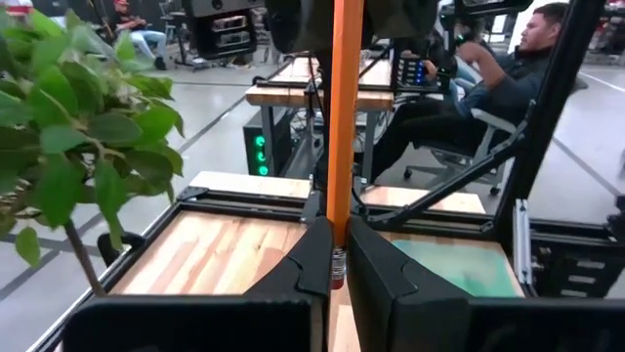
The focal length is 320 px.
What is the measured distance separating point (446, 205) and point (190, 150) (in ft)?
9.544

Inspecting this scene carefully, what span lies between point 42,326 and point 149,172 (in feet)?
6.166

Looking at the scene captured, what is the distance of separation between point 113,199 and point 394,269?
0.664 ft

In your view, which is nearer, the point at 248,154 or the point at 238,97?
the point at 248,154

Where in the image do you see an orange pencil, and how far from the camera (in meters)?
(344, 116), 0.090 meters

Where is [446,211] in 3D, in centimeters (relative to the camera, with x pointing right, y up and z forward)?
(30.1, -7.5, 71.9)

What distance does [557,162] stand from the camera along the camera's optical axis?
2774 mm

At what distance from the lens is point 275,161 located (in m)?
2.132

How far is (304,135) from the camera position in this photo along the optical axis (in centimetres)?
272.5

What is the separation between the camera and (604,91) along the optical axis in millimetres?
4489

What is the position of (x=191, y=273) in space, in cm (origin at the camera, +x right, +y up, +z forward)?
(-23.3, -17.9, 59.8)

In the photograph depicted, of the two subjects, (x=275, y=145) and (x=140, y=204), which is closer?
(x=275, y=145)

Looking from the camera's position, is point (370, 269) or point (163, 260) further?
point (163, 260)

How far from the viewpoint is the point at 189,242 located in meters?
0.672

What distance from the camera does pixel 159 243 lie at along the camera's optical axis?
67.0 centimetres

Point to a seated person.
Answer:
[517,59]

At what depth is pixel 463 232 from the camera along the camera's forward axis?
2.171 ft

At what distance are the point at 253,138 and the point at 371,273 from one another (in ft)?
7.560

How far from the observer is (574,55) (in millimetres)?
462
